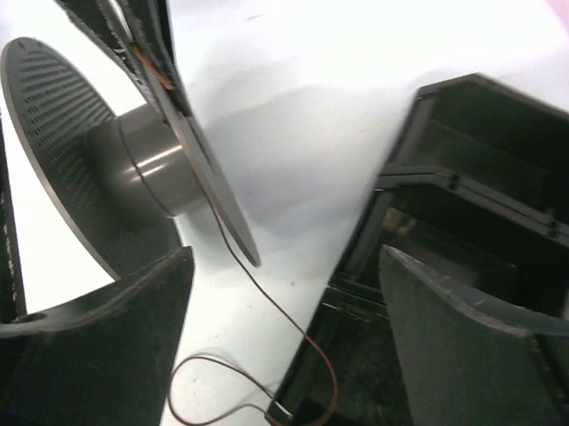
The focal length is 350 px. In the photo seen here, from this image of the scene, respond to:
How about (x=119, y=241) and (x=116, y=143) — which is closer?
(x=119, y=241)

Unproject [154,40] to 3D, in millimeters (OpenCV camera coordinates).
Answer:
(-61, -80, 156)

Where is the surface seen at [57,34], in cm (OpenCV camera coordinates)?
(-28.5, -22.4, 42.4)

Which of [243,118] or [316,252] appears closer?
[316,252]

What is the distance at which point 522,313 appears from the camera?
7.8cm

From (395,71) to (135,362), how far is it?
43.4 centimetres

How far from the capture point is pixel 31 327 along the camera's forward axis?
0.221ft

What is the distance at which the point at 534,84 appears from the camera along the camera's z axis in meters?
0.429

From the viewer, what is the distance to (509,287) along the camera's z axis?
0.347 meters

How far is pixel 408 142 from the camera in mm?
354

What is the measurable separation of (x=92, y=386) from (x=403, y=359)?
0.096 metres

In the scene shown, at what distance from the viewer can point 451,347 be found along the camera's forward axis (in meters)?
0.085

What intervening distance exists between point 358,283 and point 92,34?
0.809 feet

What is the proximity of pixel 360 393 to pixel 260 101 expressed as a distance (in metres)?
0.325

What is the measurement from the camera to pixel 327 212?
368 mm

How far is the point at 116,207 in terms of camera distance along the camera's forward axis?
8.42 inches

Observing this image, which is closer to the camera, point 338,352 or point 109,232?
point 109,232

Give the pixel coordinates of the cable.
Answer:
[258,284]
